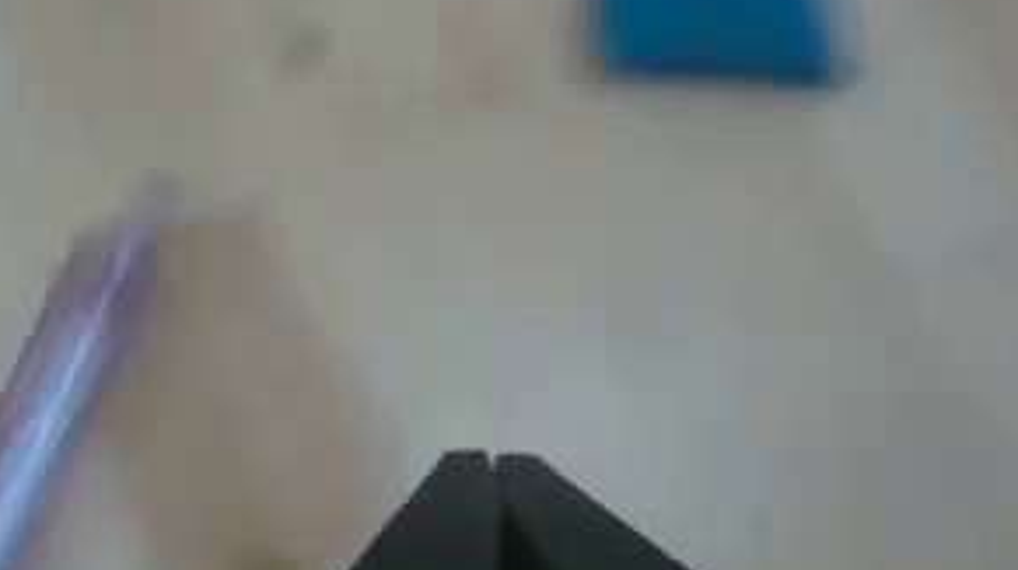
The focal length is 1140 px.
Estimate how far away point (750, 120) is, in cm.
20.8
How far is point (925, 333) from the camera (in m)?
0.194
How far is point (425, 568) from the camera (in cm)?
8.0
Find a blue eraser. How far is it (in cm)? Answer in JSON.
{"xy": [718, 26], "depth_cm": 21.1}
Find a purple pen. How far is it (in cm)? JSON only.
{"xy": [96, 295], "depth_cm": 18.2}
